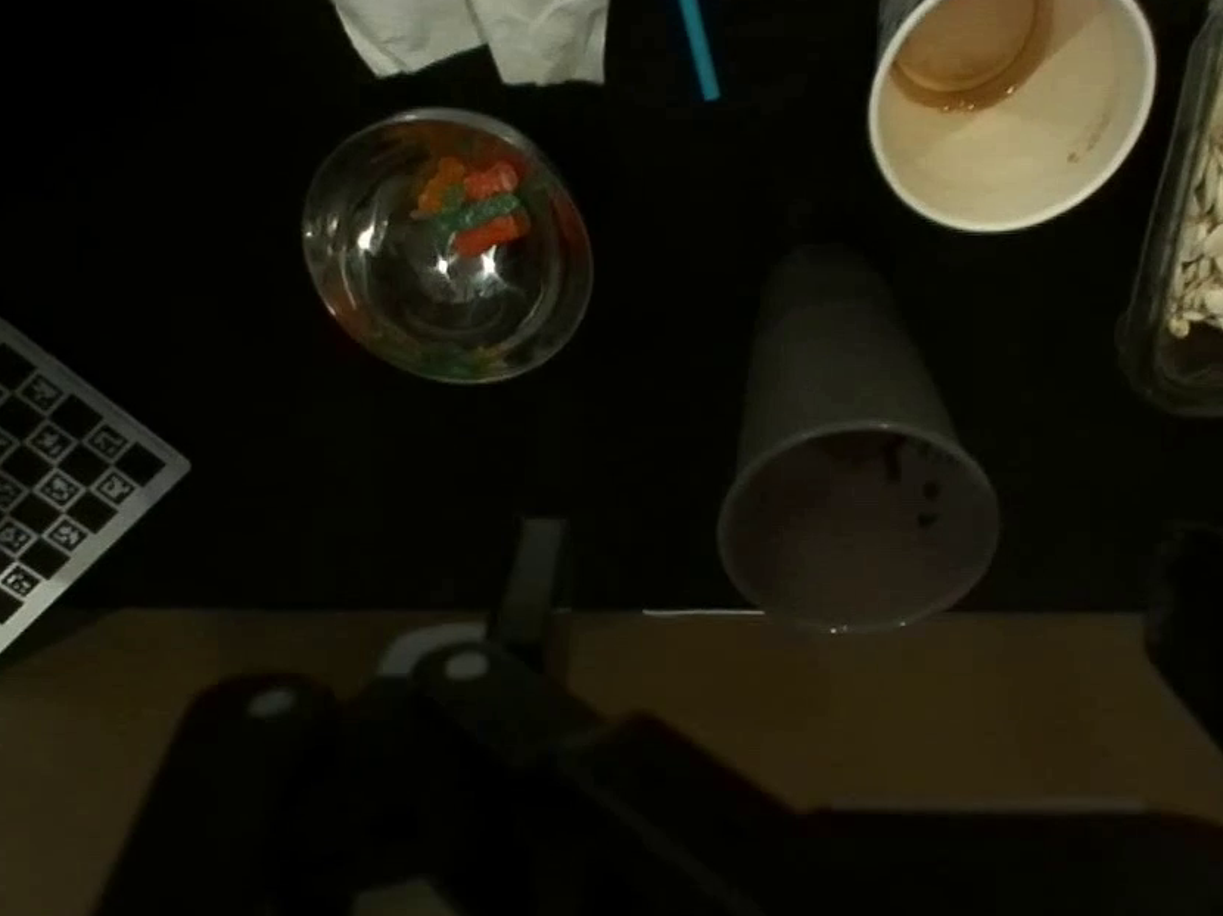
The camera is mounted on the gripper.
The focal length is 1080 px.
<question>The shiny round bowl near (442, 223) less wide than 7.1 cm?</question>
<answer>No.</answer>
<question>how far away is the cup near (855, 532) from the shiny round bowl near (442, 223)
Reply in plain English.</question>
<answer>Around 22.7 cm, point to point.</answer>
